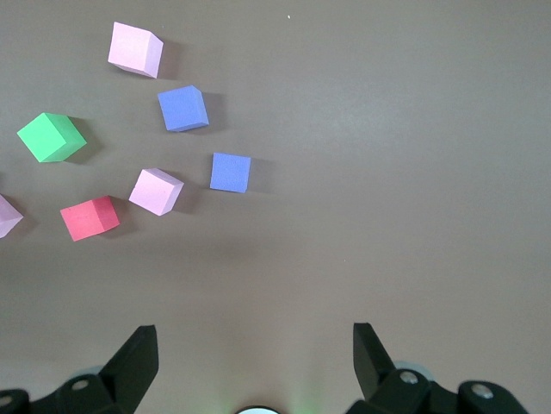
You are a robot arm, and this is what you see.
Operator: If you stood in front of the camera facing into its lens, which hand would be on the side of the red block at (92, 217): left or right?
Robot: right
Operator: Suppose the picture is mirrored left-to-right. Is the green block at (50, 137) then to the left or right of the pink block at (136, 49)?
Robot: right
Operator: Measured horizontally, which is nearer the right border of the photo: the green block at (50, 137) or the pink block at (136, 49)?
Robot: the pink block
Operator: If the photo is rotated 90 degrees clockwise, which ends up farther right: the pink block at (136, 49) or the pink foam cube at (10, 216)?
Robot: the pink block
